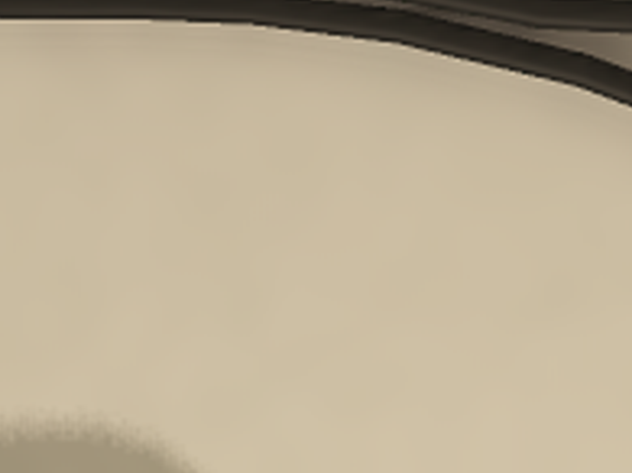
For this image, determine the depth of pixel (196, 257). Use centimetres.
36.6cm or so.

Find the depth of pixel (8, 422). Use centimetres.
38.1cm.

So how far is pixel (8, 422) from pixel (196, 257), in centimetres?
Roughly 5.5cm in a straight line.

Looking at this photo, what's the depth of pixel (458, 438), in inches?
The camera is 14.6in from pixel (458, 438).

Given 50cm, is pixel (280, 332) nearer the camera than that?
yes

